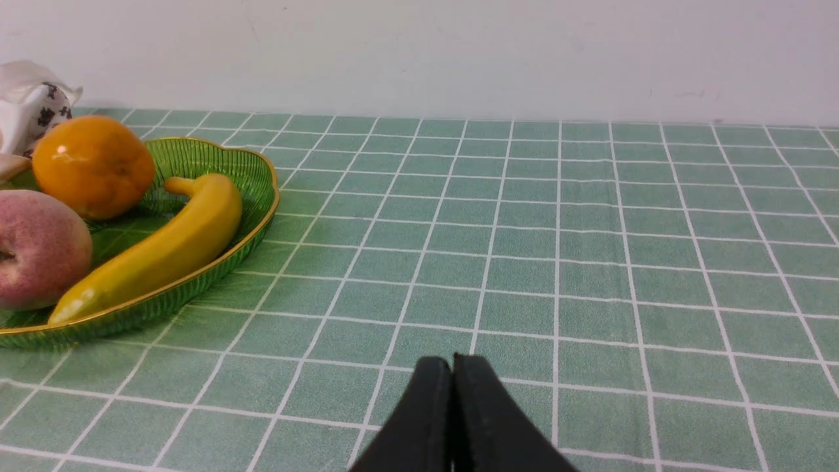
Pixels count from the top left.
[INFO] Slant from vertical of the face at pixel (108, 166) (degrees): 22°
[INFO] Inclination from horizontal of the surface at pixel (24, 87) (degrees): 17°
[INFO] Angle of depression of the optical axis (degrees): 34°
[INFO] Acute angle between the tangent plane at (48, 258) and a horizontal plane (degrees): 72°
